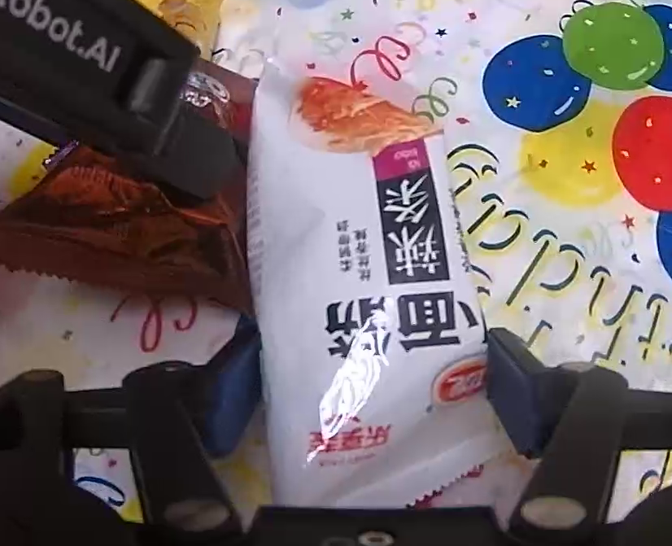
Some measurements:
* **point (x=222, y=6) range from camera:** 0.241 m.
* **point (x=306, y=254) camera distance:** 0.147 m.
* **dist point (x=222, y=6) to point (x=14, y=477):** 0.227 m.
* **point (x=352, y=351) to point (x=0, y=310) straight line:** 0.140 m.
* **farther item, point (x=406, y=306) vs point (x=14, y=477):** Point (x=406, y=306).
* **true distance point (x=306, y=254) to point (x=406, y=306):** 0.028 m.
